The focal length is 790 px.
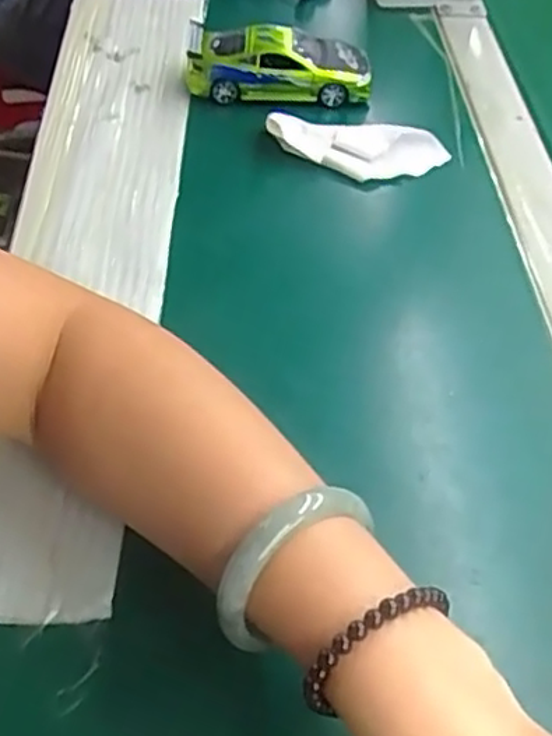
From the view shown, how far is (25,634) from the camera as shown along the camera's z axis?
12.49 inches

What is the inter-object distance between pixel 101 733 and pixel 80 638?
0.037 m

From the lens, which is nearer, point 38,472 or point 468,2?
point 38,472

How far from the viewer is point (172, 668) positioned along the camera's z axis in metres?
0.311

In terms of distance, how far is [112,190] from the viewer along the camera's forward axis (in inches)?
19.55

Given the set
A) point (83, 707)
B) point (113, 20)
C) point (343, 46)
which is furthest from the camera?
point (113, 20)

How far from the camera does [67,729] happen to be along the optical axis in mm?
294

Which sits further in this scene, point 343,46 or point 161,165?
point 343,46

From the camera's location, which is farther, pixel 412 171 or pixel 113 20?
pixel 113 20

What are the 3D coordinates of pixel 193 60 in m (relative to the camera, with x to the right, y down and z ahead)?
(-0.057, -0.213, 0.543)

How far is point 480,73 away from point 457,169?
0.503ft

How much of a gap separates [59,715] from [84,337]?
14.4 cm

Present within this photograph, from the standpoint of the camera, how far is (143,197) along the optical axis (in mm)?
489

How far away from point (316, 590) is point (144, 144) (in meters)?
0.366

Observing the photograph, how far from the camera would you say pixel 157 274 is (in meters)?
0.441

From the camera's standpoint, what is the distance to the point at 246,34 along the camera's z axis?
0.551 meters

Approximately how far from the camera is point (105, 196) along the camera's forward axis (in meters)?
0.493

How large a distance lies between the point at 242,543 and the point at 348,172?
321mm

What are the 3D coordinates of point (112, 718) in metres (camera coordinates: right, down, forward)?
(-0.062, 0.132, 0.299)

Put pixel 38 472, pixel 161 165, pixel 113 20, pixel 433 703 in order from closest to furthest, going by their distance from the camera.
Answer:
pixel 433 703 < pixel 38 472 < pixel 161 165 < pixel 113 20

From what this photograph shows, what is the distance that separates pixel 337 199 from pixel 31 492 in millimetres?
270

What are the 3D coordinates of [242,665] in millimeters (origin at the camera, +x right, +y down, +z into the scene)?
(-13, 116, 313)

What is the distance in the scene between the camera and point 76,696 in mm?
302
